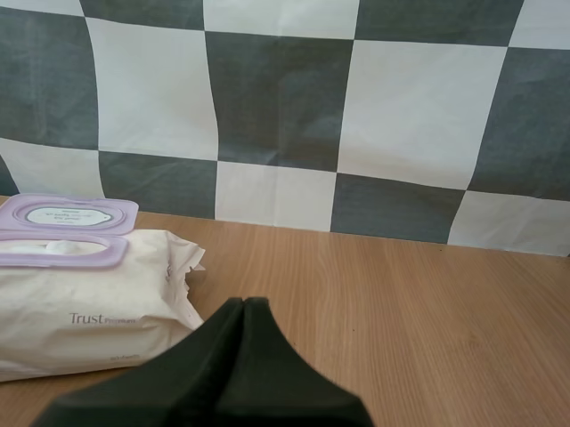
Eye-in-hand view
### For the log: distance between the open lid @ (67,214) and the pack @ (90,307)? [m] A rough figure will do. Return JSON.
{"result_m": 0.14}

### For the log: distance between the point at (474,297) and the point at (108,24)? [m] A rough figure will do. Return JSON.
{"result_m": 0.50}

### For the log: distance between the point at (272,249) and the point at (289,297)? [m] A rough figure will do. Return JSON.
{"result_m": 0.09}

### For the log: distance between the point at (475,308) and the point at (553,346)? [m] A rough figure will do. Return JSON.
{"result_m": 0.07}

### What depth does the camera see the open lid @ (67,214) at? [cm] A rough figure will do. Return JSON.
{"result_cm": 32}

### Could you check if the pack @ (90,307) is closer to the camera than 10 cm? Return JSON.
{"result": false}

